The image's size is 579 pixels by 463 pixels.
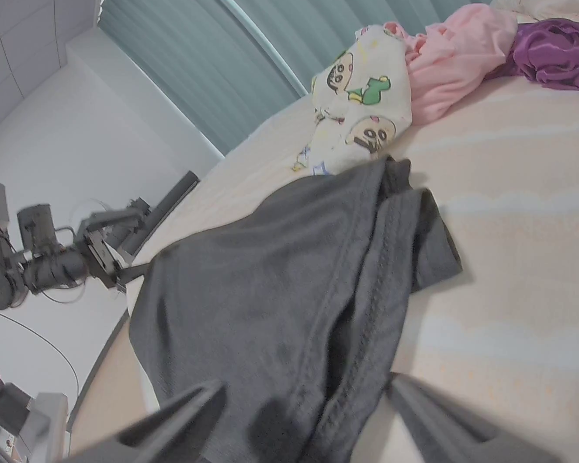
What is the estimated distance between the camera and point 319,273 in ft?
0.449

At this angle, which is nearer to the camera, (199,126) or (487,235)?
(487,235)

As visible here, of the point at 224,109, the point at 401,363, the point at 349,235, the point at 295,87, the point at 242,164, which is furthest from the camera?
the point at 224,109

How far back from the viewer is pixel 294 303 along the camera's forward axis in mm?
136

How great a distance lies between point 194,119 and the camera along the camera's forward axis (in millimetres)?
2526

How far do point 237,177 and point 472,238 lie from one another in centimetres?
59.8

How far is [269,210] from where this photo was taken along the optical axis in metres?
0.195

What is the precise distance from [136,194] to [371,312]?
2957mm

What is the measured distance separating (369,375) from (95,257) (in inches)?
13.48

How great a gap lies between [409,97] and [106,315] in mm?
3183

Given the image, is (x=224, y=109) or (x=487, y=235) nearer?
(x=487, y=235)

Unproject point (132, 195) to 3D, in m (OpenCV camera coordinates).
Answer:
(-1.817, -0.467, 2.345)

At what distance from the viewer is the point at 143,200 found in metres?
2.272

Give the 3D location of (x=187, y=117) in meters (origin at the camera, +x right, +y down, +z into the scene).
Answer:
(-1.237, -1.423, 2.552)

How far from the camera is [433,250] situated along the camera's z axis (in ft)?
0.292

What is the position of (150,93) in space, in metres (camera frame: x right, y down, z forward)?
(-1.633, -1.679, 2.279)

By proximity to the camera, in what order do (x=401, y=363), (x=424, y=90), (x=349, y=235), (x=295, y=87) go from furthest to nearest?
(x=295, y=87) → (x=424, y=90) → (x=349, y=235) → (x=401, y=363)

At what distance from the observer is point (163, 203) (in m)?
2.404

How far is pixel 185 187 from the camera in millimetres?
2578

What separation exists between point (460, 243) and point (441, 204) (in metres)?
0.035

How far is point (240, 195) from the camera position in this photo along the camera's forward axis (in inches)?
17.36

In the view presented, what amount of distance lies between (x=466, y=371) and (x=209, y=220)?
1.608 ft

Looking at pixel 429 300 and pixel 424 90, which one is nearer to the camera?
pixel 429 300
